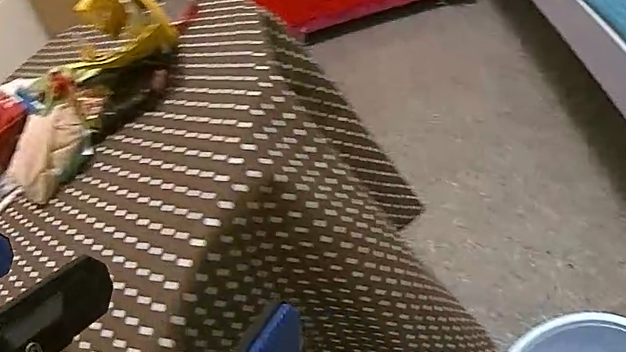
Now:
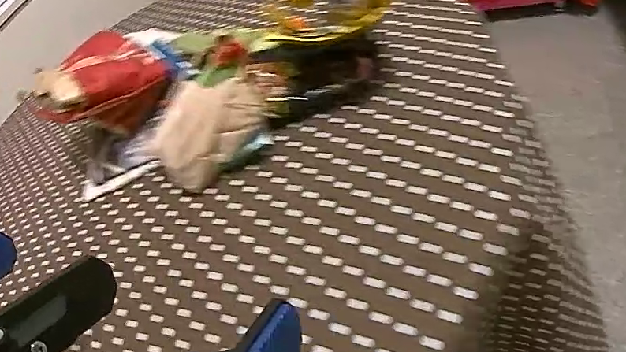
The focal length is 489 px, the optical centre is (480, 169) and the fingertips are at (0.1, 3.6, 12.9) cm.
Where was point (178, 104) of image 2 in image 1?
[25, 134]
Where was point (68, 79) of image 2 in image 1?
out of view
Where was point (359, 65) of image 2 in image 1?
[155, 77]
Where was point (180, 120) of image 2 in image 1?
[25, 146]
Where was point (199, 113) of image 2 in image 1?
[36, 138]
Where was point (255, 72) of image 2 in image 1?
[81, 98]
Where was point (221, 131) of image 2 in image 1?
[53, 149]
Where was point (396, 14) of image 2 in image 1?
[199, 28]
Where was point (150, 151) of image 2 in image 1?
[13, 179]
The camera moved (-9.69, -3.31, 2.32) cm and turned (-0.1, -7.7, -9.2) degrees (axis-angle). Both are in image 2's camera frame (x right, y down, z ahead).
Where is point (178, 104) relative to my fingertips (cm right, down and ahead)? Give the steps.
Match in image 1: (25, 134)
Lens distortion: too large to triangulate
Estimated depth ≈ 23.1 cm
Right of the camera ≈ -16.7 cm
Down from the camera ≈ -3.6 cm
From the fingertips = (right, down, depth) − fingertips = (-16.7, -3.6, 23.1) − (0.1, 3.6, 12.9) = (-16.8, -7.2, 10.2) cm
Is that point where the fingertips would close? no
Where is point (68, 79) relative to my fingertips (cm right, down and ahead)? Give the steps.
Match in image 1: out of view, so can't triangulate
Estimated depth ≈ 20.2 cm
Right of the camera ≈ -23.8 cm
Down from the camera ≈ -5.2 cm
From the fingertips = (right, down, depth) − fingertips = (-23.8, -5.2, 20.2) − (0.1, 3.6, 12.9) = (-23.9, -8.8, 7.3) cm
Is that point where the fingertips would close? no
